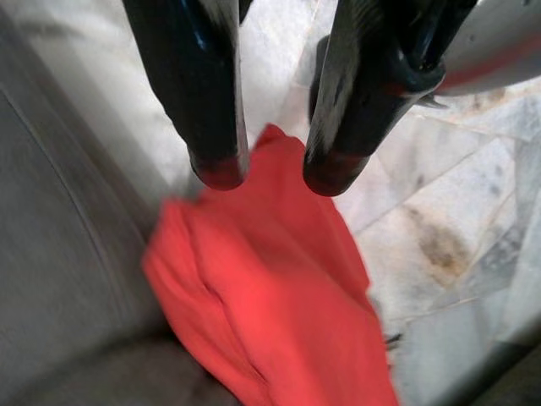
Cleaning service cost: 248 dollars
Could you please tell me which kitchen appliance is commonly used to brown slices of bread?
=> A toaster
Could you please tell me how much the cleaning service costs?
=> 248 dollars
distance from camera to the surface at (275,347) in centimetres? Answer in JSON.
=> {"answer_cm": 18.9}
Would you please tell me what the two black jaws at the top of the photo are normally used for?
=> Gripping and picking things up
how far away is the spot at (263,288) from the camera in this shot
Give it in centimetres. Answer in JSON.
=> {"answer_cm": 18.7}
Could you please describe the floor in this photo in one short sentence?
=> The floor is pale and marble-like, with some brownish stains.
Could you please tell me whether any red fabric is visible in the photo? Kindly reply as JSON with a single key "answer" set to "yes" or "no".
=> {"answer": "yes"}
